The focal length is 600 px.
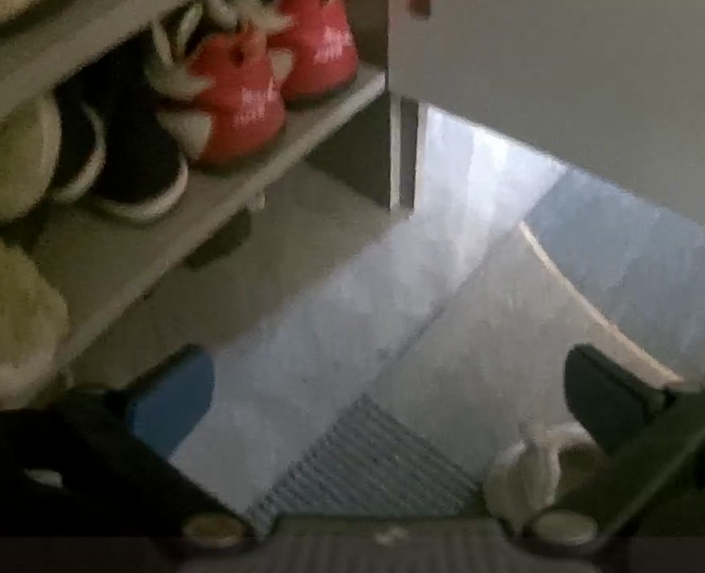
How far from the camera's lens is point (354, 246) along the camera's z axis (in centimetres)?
62.4

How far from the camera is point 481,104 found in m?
0.458

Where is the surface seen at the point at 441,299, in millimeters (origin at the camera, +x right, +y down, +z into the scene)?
(86, 13, 580)

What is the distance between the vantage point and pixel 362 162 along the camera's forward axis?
0.623 meters

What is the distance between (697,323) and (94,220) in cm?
56.3

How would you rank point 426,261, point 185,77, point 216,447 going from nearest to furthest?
1. point 185,77
2. point 216,447
3. point 426,261

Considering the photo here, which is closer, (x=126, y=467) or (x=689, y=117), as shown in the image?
(x=126, y=467)

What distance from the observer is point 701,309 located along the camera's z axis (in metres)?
0.551

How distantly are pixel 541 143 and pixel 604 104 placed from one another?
0.228 ft

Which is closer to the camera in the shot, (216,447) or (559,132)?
(559,132)

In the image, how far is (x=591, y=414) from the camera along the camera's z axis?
0.129m

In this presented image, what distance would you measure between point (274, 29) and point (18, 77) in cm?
21.0

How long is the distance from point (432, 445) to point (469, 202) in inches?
11.16

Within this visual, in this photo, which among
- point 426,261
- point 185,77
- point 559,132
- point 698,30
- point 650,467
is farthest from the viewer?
point 426,261

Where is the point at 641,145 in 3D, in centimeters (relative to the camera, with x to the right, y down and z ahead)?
(21.3, -10.2, 39.8)

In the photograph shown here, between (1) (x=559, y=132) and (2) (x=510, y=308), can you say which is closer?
(1) (x=559, y=132)

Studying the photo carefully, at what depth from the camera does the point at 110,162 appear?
0.385 metres

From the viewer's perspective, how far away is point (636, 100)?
0.374 meters

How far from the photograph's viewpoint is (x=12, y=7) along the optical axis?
0.243m

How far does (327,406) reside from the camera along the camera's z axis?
0.525m

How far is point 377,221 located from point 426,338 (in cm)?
15.1

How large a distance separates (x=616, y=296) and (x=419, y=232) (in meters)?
0.217

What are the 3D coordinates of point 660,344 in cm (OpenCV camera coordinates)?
(30.1, 6.4, 53.4)
